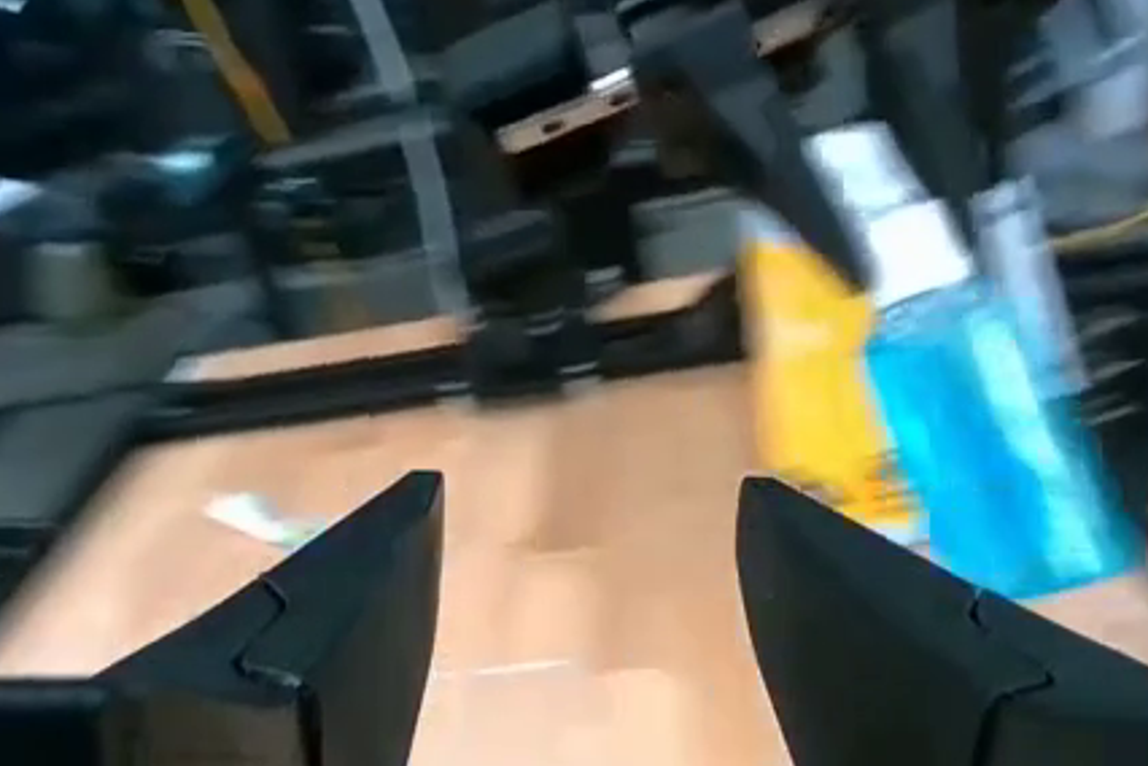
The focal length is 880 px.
The white cap at x=920, y=260 has a width of 2 centimetres.
Relative to the camera, the white cap at x=920, y=260 sits at a depth of 20 centimetres.
